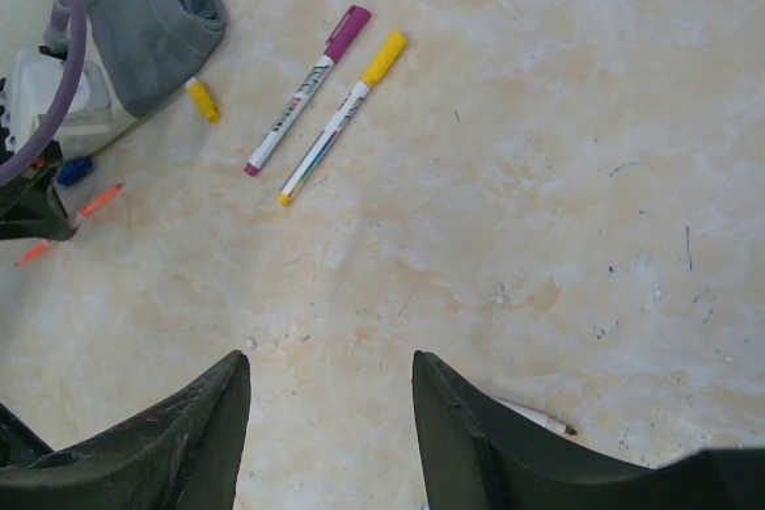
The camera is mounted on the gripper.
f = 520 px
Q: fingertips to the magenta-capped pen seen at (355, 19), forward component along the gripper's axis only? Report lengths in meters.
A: ~0.287 meters
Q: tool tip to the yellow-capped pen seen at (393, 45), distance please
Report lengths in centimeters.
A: ~26.4 centimeters
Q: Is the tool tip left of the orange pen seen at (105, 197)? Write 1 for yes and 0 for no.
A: 0
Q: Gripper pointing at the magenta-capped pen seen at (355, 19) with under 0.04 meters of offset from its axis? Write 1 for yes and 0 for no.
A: 1
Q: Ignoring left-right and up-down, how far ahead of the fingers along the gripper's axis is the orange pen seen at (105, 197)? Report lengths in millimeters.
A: ~257 millimeters
